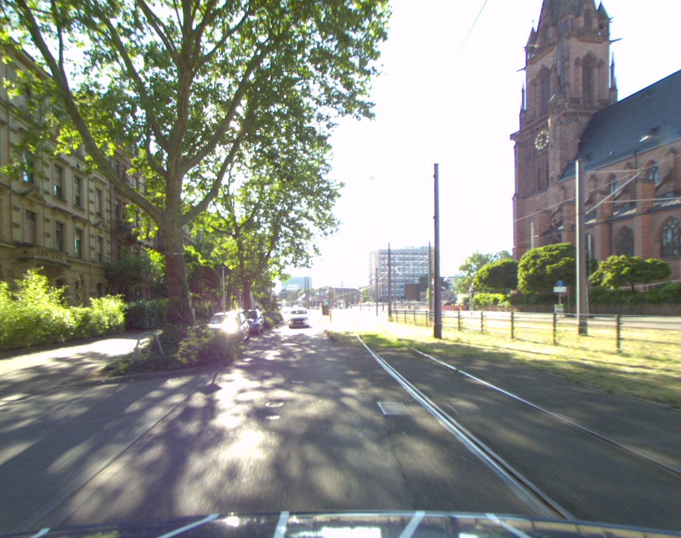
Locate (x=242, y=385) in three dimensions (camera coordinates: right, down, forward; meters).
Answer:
(-2.17, 2.53, 8.21)

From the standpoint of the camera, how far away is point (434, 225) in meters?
18.3

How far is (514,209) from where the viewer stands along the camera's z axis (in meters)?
80.5

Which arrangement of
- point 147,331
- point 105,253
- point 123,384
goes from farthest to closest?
point 105,253
point 147,331
point 123,384

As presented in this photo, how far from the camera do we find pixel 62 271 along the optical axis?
22669mm

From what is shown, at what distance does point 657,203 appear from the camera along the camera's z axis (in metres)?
53.6

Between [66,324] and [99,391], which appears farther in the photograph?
[66,324]

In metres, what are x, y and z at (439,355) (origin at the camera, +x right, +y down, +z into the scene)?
(2.06, 1.91, 8.92)

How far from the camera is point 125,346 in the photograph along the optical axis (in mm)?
15477

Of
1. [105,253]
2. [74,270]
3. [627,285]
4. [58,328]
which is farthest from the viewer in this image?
[627,285]

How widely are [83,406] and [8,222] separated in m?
19.9

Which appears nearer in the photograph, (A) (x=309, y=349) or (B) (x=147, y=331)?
(A) (x=309, y=349)

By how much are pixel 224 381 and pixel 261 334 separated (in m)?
15.6

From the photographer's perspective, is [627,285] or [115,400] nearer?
[115,400]

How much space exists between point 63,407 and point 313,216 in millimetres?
26856

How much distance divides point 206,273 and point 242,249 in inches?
222

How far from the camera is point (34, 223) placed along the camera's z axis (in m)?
22.0

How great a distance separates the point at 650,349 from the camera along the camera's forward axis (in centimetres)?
948

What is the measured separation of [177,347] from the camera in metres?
9.71

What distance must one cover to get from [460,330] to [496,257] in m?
48.3

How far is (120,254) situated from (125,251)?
9.24ft

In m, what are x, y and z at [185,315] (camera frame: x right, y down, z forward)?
(-4.82, 1.43, 11.66)

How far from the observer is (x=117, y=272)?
102 feet
